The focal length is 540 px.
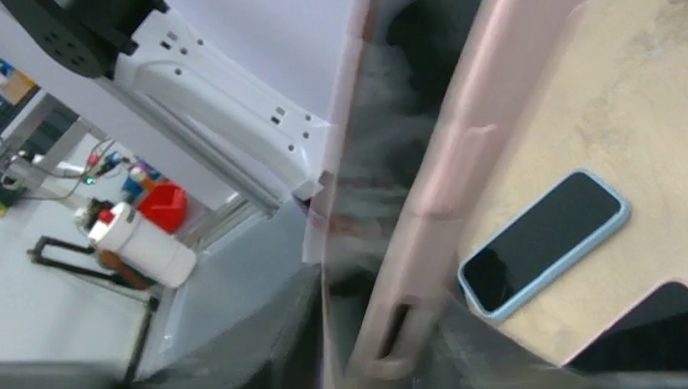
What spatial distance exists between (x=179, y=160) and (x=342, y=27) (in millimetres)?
528

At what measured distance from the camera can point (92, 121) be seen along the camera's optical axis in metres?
1.044

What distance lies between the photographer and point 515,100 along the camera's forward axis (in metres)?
0.072

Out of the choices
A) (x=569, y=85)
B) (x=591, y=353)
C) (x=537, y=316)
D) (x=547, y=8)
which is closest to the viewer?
(x=547, y=8)

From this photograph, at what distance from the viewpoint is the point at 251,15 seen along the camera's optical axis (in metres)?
0.715

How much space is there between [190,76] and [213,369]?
1.297 feet

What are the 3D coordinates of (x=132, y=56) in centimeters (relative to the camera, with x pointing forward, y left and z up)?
(42.2, 16.3, 10.7)

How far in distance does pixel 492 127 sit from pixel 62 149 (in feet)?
3.970

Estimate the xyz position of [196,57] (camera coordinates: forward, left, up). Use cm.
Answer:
(44.4, 12.0, 11.2)

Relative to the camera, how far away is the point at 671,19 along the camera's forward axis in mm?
520

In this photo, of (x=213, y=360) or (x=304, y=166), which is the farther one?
(x=304, y=166)

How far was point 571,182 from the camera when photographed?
46.6 cm

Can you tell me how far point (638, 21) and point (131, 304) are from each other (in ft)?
10.542

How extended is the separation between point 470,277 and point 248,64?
45.4 centimetres

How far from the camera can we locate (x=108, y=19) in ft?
1.352

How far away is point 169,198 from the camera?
133.1 cm

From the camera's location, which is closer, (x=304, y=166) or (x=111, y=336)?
(x=304, y=166)

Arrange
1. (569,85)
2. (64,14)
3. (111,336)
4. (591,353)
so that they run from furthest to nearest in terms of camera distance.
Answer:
(111,336)
(569,85)
(64,14)
(591,353)

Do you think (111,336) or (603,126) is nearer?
(603,126)

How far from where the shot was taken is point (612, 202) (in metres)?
0.425

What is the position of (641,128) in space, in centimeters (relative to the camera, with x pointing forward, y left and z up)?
(46.3, -26.6, 5.9)

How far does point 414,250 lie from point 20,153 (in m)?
1.248

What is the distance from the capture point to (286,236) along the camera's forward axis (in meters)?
0.800
